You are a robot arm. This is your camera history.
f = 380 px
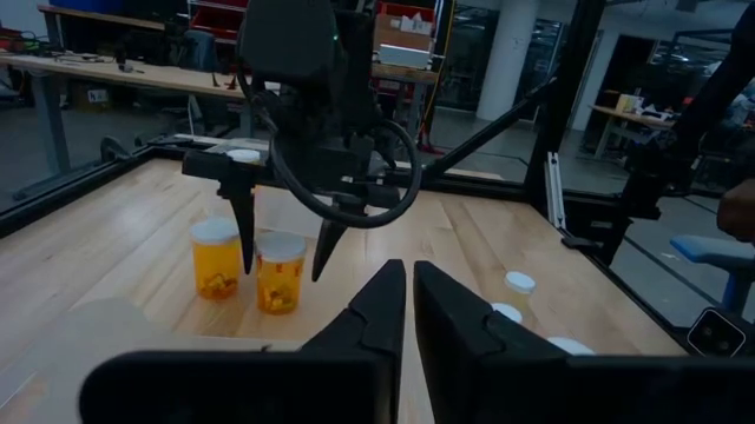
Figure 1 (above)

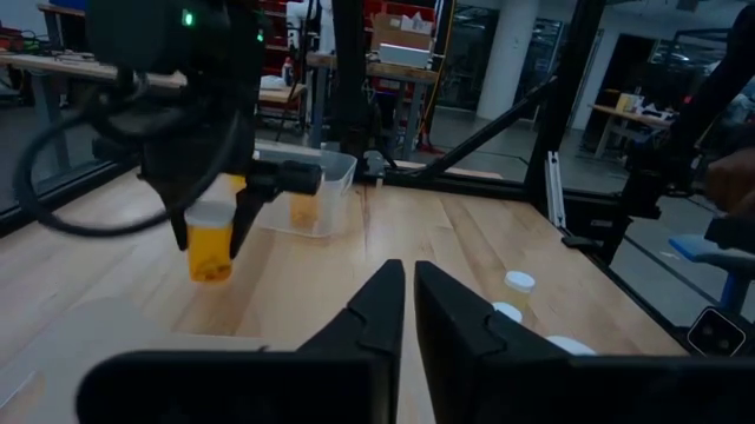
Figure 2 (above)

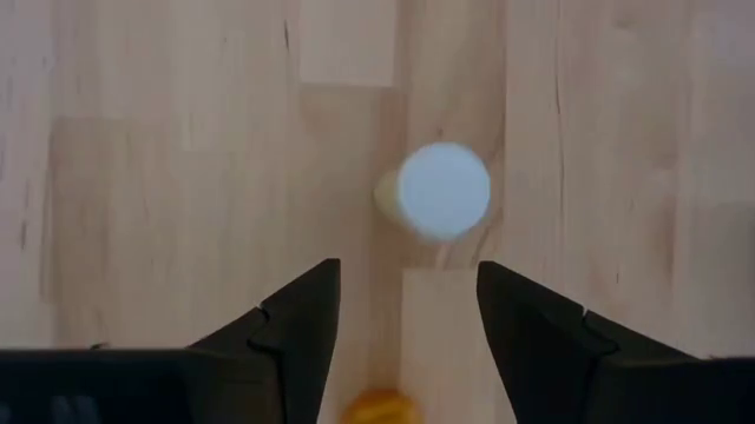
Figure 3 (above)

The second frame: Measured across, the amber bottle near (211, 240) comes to 3.7 cm.
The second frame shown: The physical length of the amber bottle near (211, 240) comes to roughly 7.8 cm.
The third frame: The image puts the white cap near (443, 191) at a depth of 10.5 cm.
